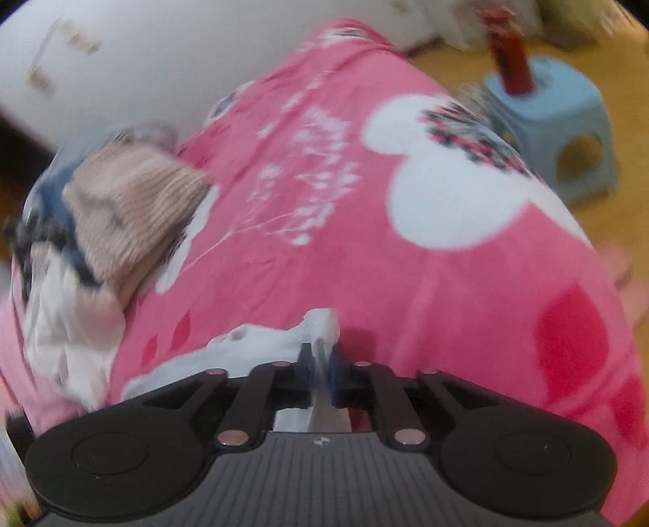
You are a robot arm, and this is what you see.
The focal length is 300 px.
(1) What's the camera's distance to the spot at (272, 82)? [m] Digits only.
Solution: 0.593
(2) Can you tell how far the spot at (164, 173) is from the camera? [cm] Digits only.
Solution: 46.5
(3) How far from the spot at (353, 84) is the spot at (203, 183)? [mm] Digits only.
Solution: 293
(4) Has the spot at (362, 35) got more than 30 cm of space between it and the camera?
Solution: yes
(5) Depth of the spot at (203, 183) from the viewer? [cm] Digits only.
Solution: 46.7
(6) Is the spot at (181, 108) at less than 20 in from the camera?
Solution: no
